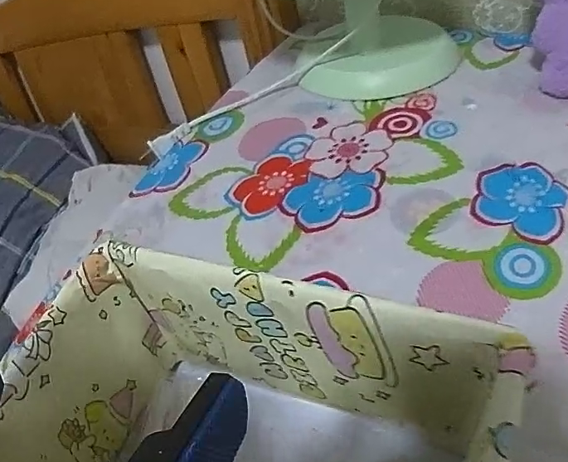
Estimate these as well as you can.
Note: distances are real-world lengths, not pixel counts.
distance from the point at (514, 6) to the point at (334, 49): 0.224 meters
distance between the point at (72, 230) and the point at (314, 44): 0.348 meters
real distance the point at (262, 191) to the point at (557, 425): 0.271 meters
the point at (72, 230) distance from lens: 0.573 meters
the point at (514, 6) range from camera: 0.499 meters
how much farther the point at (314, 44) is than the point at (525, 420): 0.320 meters
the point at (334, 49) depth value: 0.472 meters
